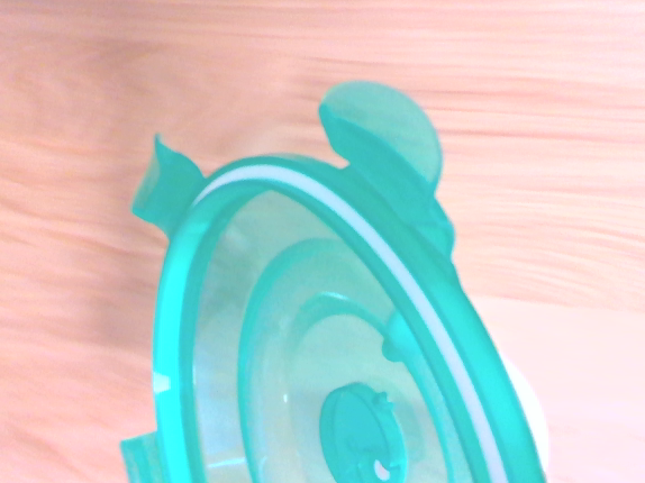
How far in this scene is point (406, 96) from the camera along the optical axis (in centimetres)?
27.7

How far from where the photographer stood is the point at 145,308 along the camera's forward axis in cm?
30.6

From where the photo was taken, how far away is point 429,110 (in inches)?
10.89

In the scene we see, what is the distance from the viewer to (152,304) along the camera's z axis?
0.30 m

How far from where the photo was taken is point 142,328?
30.7 cm

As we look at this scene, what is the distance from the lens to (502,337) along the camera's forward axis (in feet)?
0.91

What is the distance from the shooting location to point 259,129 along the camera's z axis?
0.29 meters
